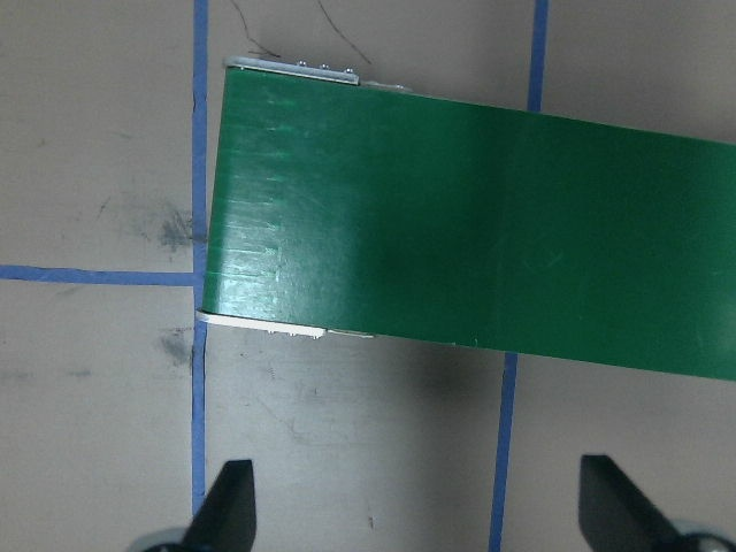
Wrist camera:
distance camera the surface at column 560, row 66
15.2 in.
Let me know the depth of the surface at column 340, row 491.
16.7 in.
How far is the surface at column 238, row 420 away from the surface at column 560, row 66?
14.2 in.
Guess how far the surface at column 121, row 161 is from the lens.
15.2 in.
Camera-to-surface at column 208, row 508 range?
4.7 in.
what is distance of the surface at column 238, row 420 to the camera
16.3 in.
